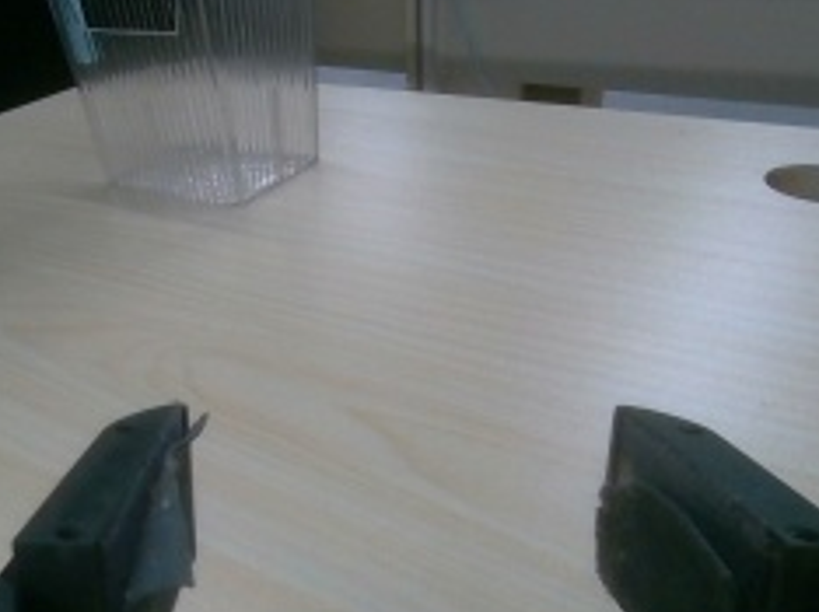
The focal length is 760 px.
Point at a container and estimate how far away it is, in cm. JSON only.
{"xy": [187, 54], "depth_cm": 35.1}
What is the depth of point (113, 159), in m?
0.424
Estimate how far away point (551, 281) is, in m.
0.310
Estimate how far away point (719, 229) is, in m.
0.333
